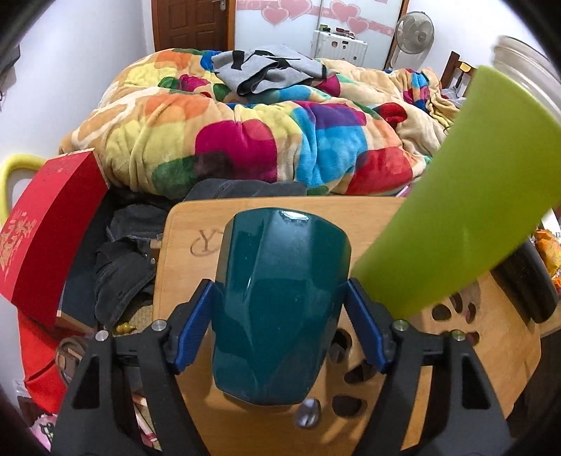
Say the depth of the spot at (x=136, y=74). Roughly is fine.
472 mm
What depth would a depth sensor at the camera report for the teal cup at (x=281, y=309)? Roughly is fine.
83 mm
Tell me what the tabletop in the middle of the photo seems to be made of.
Wood
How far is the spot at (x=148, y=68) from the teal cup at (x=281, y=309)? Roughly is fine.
859 mm
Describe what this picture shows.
A dark teal object sits between gripper fingers above a wooden table, with a large green object on the right and a bed with a colorful, bunched-up blanket behind.
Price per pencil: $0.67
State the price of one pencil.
$0.67
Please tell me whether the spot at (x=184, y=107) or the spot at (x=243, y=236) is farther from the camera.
the spot at (x=184, y=107)
